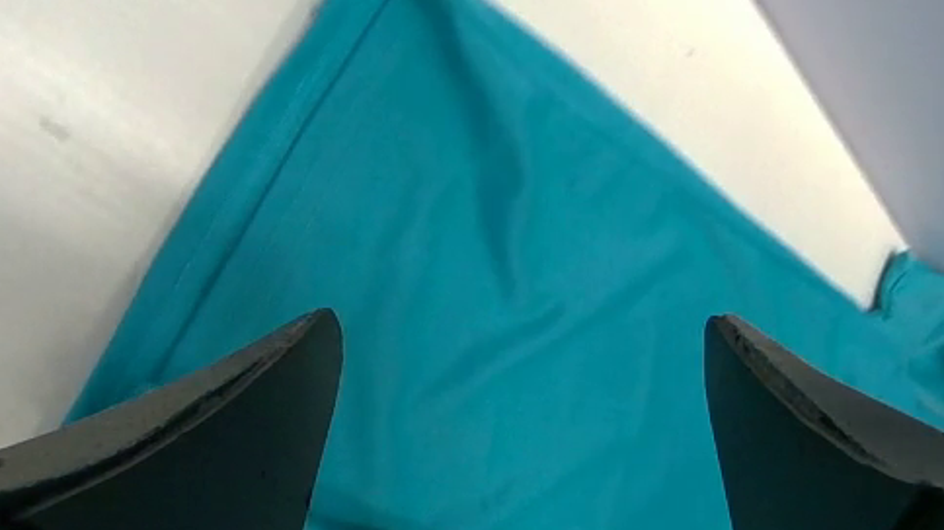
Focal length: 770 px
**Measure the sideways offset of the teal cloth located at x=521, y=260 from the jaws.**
Left by 0.008 m.

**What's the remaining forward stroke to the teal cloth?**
0.110 m.

